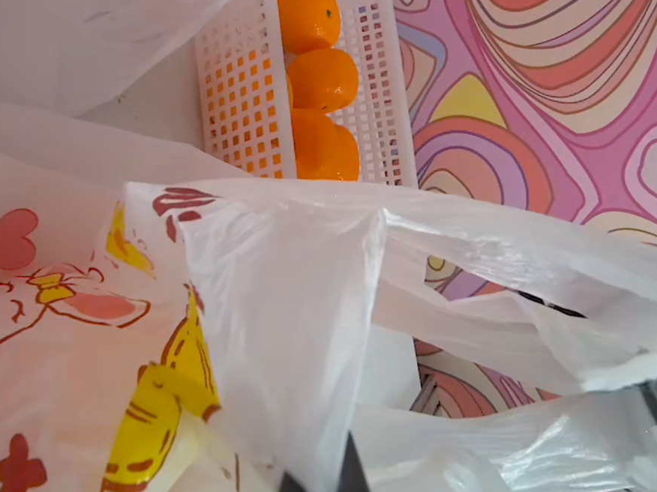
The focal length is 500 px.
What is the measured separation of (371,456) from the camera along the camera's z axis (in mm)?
173

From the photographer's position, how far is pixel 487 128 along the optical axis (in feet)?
2.450

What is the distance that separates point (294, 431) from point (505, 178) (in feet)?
2.355

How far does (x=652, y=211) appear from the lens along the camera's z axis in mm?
674

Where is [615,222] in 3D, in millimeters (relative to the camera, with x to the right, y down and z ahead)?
(388, -35, 695)

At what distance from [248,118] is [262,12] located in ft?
0.227

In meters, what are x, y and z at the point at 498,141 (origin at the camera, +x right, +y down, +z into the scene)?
(0.252, -0.149, 0.743)

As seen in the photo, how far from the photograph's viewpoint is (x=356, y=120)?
0.560 meters

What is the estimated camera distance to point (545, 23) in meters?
0.687

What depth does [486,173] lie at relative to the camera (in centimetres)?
75.9

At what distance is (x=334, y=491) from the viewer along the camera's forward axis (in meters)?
0.081

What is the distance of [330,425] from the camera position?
0.307 feet

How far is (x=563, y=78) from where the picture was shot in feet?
2.260

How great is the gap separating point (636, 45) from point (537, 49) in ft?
0.394

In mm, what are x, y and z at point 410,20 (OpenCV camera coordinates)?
(131, -340, 771)
